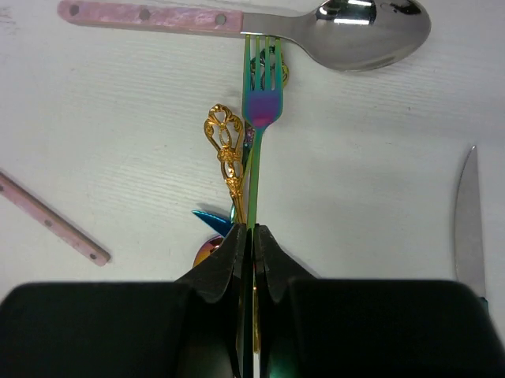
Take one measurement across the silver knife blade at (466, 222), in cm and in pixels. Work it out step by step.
True span ≈ 1.8 cm
Edges: (453, 223), (481, 221)
Span in pixels = √((481 - 453)² + (223 - 221)²) = 28 px
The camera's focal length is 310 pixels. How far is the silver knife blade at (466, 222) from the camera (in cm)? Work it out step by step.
Distance = focal length × true span / span in pixels = 310 × 1.8 / 28 = 19.9 cm
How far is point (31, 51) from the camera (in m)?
0.209
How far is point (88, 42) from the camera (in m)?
0.200
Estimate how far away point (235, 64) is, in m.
0.193
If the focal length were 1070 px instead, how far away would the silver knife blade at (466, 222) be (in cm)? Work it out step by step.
Distance = focal length × true span / span in pixels = 1070 × 1.8 / 28 = 68.8 cm
